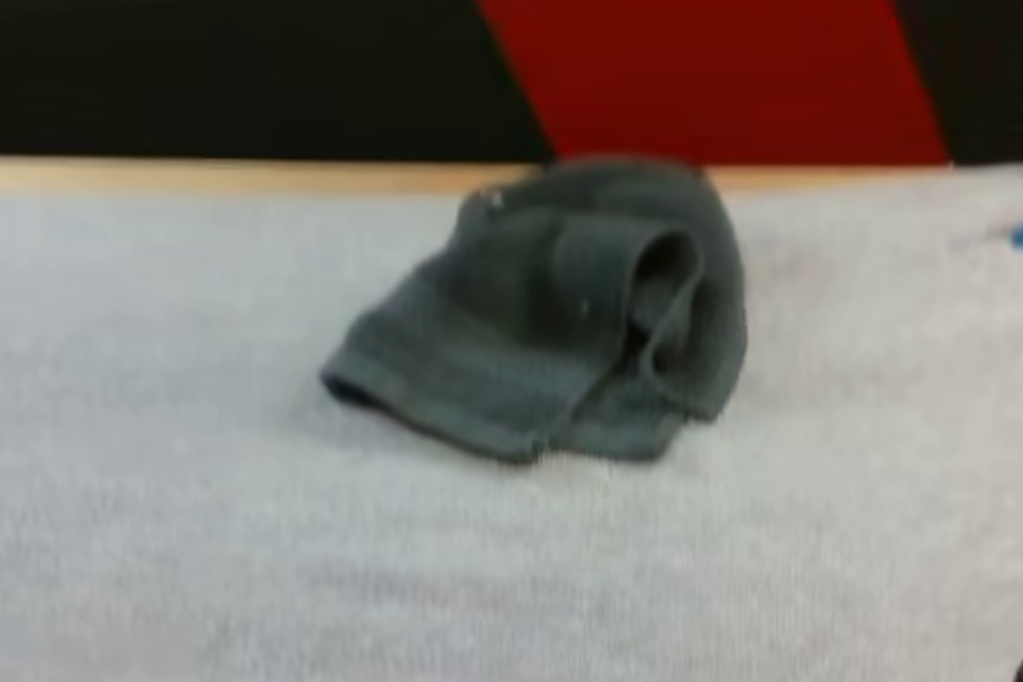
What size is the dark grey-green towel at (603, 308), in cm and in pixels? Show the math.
Actual size: about 17.3 cm
Endpoints: (366, 313), (744, 306)
Size in the image = sqrt((744 - 366)^2 + (313 - 306)^2) = 378 px
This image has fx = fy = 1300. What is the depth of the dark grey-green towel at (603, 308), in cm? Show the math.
Distance = focal length * actual size / size in the image = 1300 * 17.3 / 378 = 59.5 cm
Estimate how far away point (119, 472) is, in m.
0.572
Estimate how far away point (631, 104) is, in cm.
93.8
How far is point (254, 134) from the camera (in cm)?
103.1
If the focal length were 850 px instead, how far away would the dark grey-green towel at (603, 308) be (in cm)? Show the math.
Distance = focal length * actual size / size in the image = 850 * 17.3 / 378 = 38.9 cm
